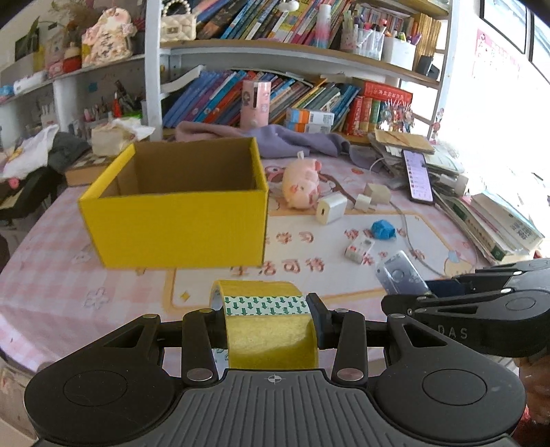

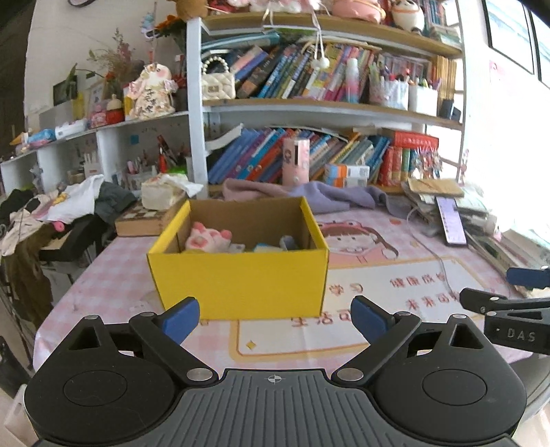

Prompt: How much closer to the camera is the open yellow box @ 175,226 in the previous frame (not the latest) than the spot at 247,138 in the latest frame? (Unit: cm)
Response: 50.4 centimetres

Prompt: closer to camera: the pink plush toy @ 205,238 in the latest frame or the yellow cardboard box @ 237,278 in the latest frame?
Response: The yellow cardboard box

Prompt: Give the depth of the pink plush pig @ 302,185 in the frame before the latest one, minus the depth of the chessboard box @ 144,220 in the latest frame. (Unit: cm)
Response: -13.2 centimetres

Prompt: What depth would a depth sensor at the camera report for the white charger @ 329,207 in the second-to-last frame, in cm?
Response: Approximately 41.8 centimetres

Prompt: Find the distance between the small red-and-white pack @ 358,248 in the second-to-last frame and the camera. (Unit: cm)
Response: Approximately 37.8 centimetres

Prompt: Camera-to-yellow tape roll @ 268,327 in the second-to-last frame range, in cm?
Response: Approximately 10.1 centimetres

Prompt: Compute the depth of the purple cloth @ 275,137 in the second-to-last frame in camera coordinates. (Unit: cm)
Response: Approximately 63.9 centimetres

